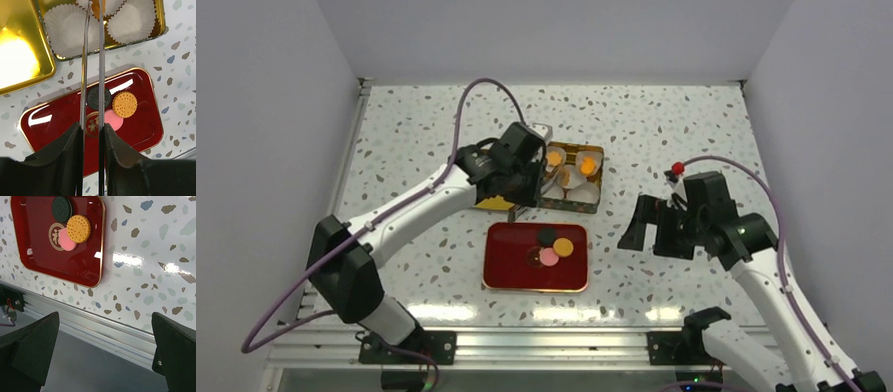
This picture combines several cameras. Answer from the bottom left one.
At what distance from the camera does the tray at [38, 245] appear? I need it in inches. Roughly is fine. 15 in
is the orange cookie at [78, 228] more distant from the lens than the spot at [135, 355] no
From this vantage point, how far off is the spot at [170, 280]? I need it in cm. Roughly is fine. 25 cm
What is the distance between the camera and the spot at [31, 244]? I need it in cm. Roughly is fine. 40 cm
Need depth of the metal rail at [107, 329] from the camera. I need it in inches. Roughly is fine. 14 in
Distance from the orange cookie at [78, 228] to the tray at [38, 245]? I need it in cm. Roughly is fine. 14 cm
